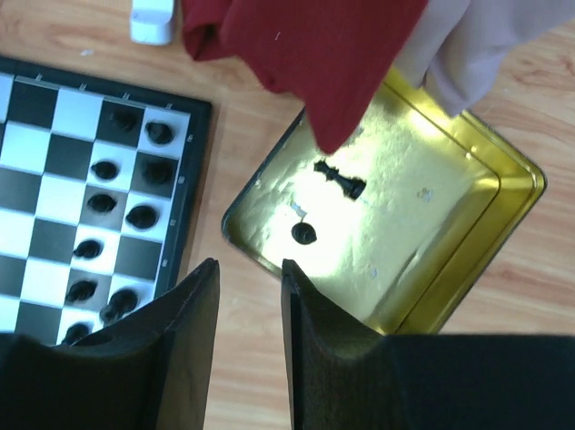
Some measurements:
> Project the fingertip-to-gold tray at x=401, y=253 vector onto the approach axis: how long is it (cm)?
About 10.2cm.
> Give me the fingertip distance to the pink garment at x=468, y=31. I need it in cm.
About 15.0cm.
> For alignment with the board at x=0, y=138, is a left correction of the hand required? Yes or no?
Yes.
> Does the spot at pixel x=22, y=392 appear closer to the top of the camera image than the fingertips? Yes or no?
No.
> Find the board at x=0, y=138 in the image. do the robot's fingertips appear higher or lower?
Lower.
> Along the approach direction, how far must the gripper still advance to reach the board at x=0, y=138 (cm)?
About 14.2cm.
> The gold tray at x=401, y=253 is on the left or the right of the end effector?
Right.
